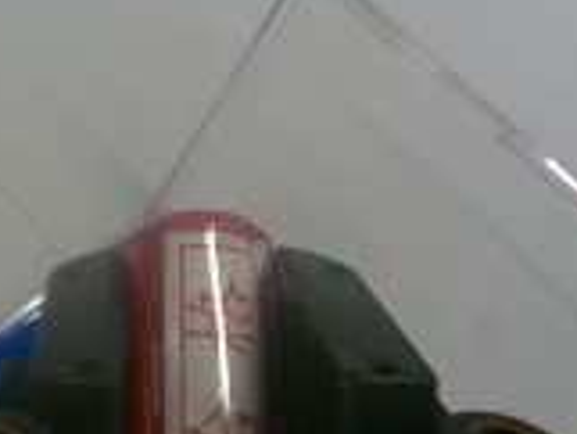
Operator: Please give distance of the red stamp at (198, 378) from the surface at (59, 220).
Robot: Taking depth into account, the red stamp at (198, 378) and the surface at (59, 220) are 14 cm apart.
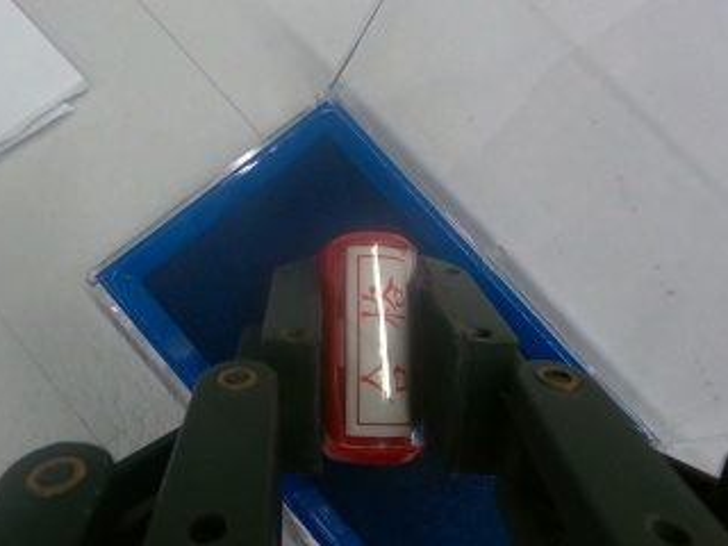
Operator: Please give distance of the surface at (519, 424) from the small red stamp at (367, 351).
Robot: Taking depth into account, the surface at (519, 424) and the small red stamp at (367, 351) are 3 cm apart.
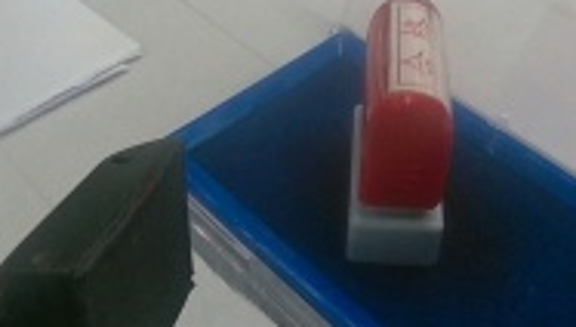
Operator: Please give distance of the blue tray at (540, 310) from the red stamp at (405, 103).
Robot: Taking depth into account, the blue tray at (540, 310) and the red stamp at (405, 103) are 6 cm apart.
